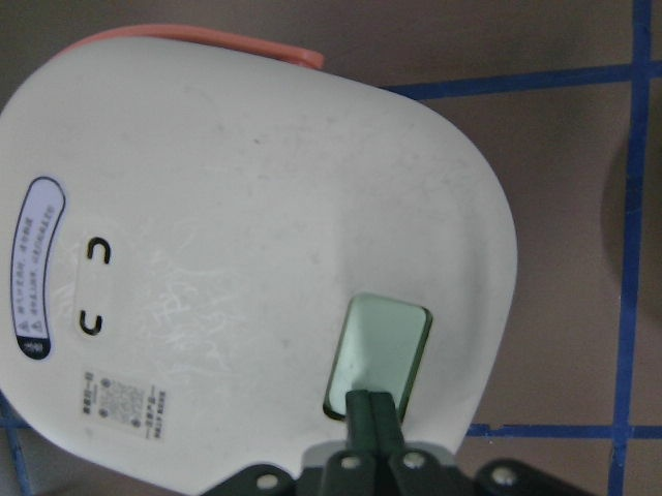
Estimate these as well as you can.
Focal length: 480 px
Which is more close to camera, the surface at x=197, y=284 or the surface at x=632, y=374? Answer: The surface at x=197, y=284.
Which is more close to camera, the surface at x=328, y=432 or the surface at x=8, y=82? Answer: The surface at x=328, y=432.
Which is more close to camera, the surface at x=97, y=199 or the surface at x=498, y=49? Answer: The surface at x=97, y=199.
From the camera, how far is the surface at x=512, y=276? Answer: 5.9 inches.
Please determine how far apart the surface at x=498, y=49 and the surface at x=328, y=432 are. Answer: 9.7 inches.
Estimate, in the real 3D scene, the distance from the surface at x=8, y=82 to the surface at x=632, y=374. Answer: 18.9 inches.
